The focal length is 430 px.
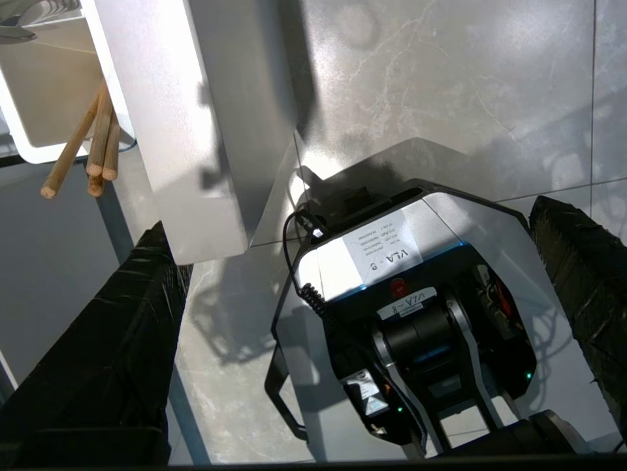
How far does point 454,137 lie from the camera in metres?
0.848

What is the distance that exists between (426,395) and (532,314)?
0.232m

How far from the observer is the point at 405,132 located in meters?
0.819

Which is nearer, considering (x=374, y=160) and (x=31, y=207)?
(x=31, y=207)

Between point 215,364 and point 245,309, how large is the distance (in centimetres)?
17.3

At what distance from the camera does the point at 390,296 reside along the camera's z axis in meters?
0.681

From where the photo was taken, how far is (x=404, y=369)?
76.5 centimetres

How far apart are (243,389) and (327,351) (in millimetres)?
430

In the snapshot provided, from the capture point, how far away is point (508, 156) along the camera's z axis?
0.871 meters

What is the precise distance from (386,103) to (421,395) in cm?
53.5

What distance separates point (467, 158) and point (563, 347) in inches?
15.86

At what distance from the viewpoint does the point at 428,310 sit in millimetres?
734

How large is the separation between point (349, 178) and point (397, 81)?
7.99 inches

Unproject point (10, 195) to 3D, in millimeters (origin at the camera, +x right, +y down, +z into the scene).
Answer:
(-399, -52, 573)

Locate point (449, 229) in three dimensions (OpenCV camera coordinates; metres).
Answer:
(0.212, -0.008, 0.656)

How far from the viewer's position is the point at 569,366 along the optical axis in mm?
756

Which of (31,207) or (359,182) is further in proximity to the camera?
(359,182)

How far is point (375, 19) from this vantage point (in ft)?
2.451

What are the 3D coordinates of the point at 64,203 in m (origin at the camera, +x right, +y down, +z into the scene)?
(-0.385, -0.049, 0.673)

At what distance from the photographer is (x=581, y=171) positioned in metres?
0.890
